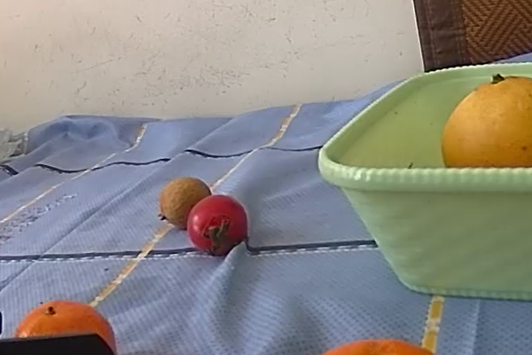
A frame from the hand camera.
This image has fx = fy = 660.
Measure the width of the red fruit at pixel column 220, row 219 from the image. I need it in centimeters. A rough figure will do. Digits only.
3

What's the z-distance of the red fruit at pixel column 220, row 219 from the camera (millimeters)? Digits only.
292

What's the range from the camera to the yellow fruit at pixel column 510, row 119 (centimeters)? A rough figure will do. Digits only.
26

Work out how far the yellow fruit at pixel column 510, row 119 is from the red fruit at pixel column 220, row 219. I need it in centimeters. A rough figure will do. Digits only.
13

